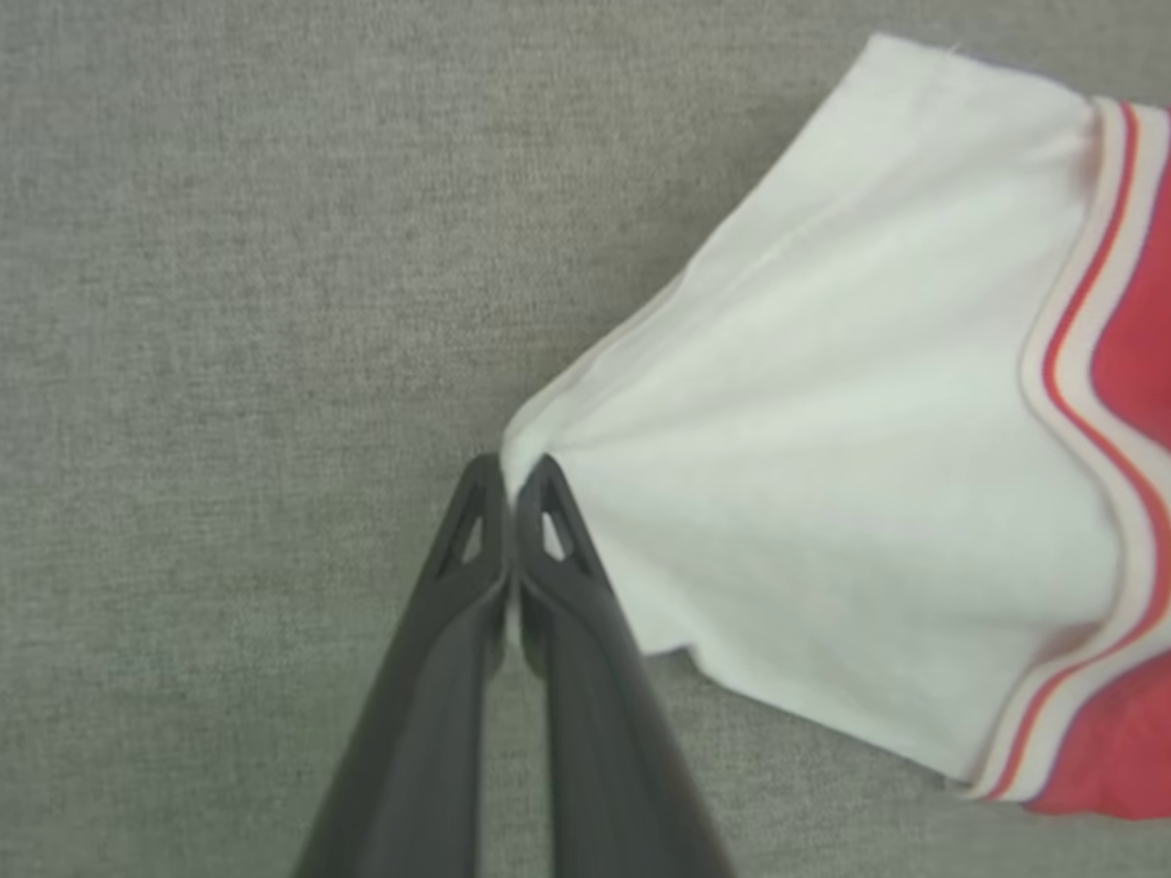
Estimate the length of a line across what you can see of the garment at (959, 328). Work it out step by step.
Real span ≈ 14.8 cm
Endpoints: (932, 768), (976, 63)
Apparent span = √((976 - 932)² + (768 - 63)²) = 706 px
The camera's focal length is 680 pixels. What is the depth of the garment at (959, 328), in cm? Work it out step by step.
Distance = focal length · real span / apparent span = 680 · 14.8 / 706 = 14.3 cm
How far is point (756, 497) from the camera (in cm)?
12.7
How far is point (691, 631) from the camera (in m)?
0.133
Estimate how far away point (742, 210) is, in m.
0.134
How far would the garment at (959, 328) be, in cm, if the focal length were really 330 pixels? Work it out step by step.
Distance = focal length · real span / apparent span = 330 · 14.8 / 706 = 6.9 cm
